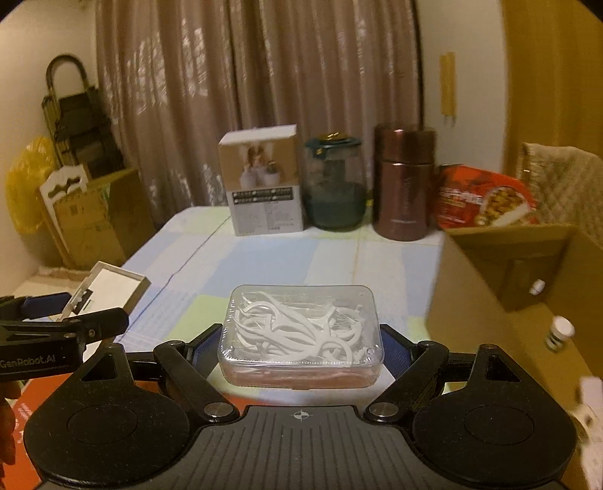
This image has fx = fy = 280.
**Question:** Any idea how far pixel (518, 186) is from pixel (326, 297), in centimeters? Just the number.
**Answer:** 45.3

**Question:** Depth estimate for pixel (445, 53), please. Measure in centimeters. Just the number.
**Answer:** 64.6

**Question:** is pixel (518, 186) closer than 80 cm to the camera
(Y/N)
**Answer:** Y

